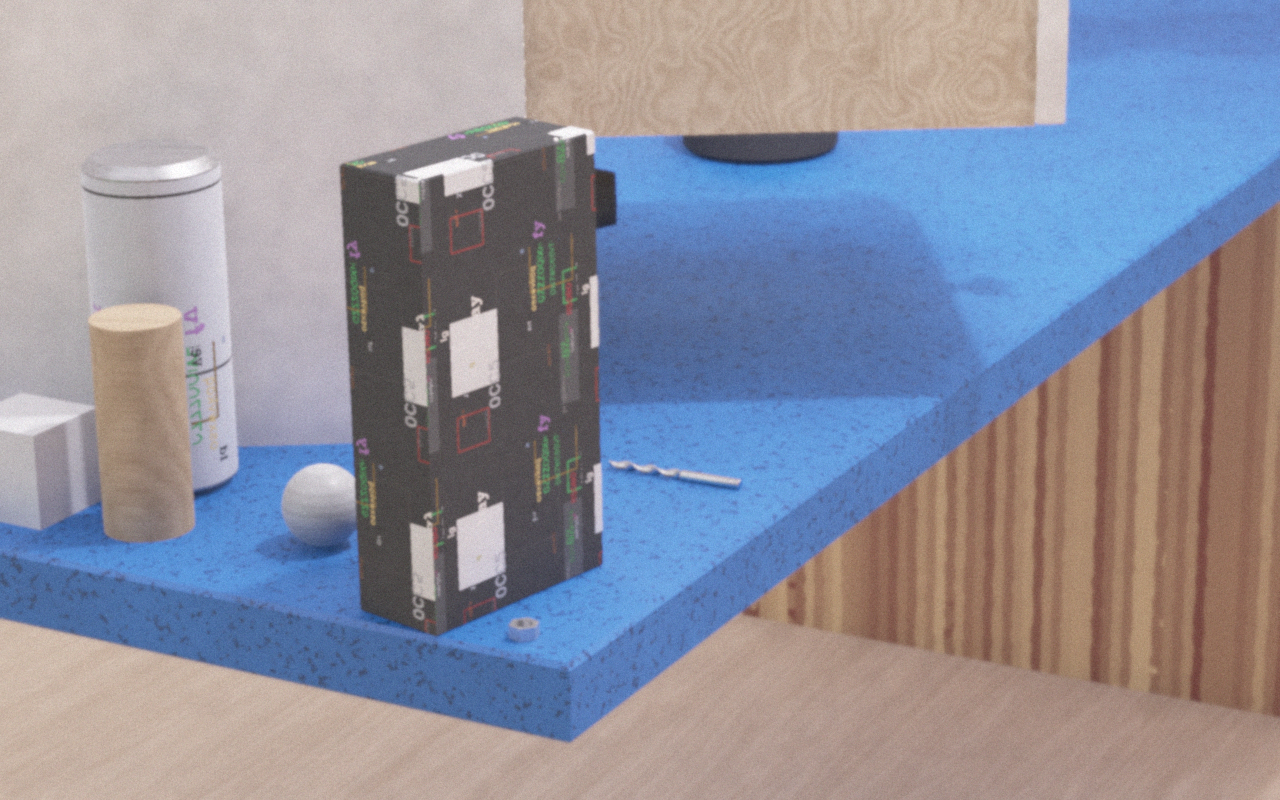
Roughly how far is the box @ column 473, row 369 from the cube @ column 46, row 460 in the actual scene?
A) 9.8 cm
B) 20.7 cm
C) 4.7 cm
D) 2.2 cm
B)

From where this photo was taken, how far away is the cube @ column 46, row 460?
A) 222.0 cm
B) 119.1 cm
B)

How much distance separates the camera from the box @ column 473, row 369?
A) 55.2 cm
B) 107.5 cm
B)

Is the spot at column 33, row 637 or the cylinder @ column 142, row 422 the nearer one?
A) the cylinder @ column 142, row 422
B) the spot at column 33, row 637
A)

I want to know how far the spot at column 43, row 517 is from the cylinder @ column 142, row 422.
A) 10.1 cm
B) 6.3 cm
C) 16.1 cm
B)

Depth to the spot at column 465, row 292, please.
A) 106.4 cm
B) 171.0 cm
A)

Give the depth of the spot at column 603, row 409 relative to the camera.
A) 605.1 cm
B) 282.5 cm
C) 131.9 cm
C)

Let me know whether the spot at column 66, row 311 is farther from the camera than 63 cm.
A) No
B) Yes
B)

